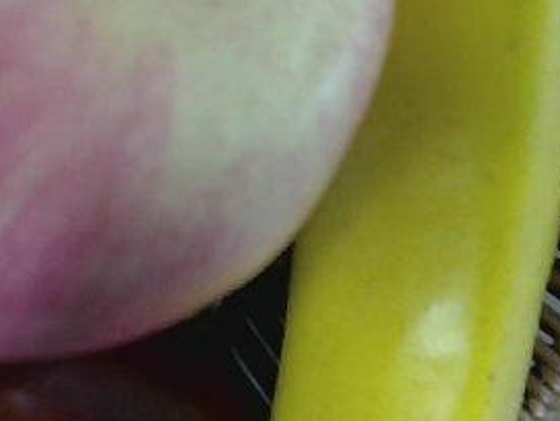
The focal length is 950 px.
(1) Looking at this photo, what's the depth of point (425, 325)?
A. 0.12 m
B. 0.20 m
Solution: A
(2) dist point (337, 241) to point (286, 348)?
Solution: 0.02 m
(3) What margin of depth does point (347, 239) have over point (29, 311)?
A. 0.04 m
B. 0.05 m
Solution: A
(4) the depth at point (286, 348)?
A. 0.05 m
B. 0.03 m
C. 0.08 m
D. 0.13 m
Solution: D
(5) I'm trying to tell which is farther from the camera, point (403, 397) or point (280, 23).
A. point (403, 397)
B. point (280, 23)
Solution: A
